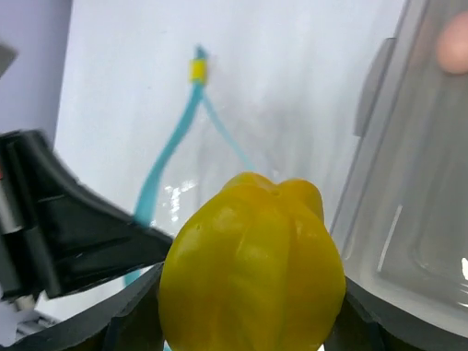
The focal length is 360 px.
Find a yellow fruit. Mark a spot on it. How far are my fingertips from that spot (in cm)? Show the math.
Where the fingertips would meet: pixel (243, 272), depth ~ 14.9 cm
Yellow fruit: pixel (251, 295), depth ~ 10.0 cm
Ahead = object depth - fingertip depth = 10.0 - 14.9 = -4.9 cm
Right of the fingertips ~ 0.3 cm
Down from the fingertips ~ 0.0 cm
Distance = sqrt(ahead**2 + right**2 + down**2) = sqrt((-4.9)**2 + 0.3**2 + 0.0**2) = 4.9 cm
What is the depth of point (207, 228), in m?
0.105
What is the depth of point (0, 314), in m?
0.717
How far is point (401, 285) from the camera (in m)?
0.382
